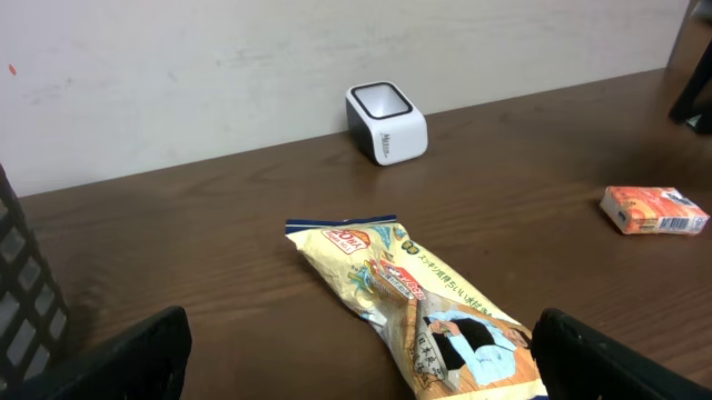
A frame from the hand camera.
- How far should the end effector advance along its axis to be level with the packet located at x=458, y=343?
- 7.6 centimetres.
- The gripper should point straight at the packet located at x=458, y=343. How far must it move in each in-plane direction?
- Right by 5.7 centimetres / down by 9.0 centimetres.
